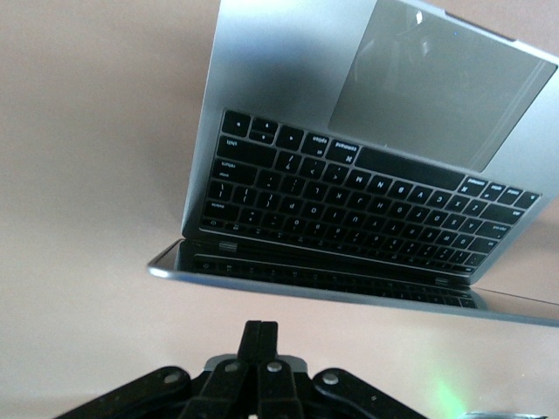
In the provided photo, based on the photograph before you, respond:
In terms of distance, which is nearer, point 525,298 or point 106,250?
point 106,250

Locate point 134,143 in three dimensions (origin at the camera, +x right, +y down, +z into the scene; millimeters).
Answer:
(-103, -49, 235)

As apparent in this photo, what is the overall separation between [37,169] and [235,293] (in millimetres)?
195

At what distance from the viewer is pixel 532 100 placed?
0.236m

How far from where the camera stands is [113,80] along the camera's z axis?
20.9 cm

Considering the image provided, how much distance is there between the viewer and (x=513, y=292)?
0.373m

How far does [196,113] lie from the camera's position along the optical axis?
8.88 inches

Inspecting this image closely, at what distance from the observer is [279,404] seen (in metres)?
0.090

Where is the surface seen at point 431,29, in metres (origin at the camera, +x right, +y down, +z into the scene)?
(0.090, -0.111, 0.203)

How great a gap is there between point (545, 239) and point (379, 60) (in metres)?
0.258

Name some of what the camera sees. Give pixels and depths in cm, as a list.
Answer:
- laptop (349,201): 27.3 cm

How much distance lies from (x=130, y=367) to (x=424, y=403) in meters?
0.444

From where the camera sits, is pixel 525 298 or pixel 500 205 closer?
pixel 500 205

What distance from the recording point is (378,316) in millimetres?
380

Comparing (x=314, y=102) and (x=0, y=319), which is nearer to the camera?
(x=314, y=102)

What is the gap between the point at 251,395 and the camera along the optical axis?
12.3cm

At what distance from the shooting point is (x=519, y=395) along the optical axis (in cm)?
55.0

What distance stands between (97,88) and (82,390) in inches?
15.24
